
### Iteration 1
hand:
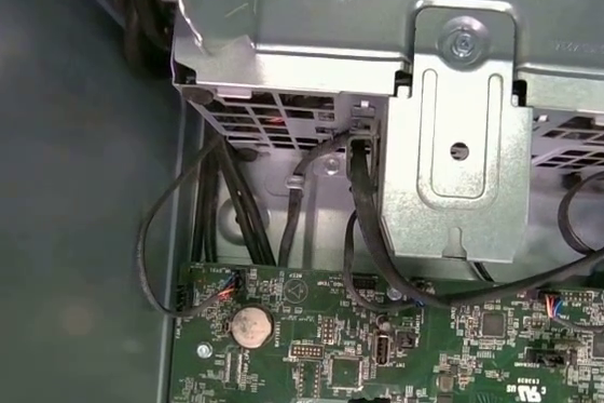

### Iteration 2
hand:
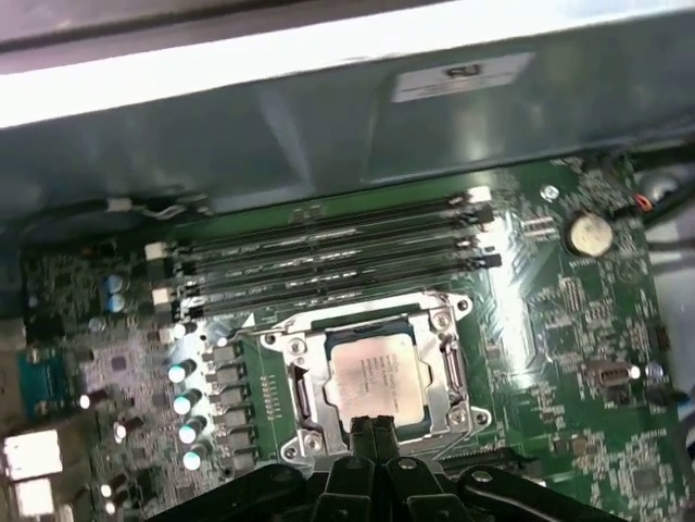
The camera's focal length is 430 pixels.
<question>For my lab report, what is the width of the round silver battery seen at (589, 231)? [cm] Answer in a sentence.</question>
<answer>It measures about 2.2 centimeters.</answer>
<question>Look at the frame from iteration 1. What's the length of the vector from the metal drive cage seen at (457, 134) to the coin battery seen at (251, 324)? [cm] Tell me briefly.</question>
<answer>Roughly 13.4 centimeters in a straight line.</answer>
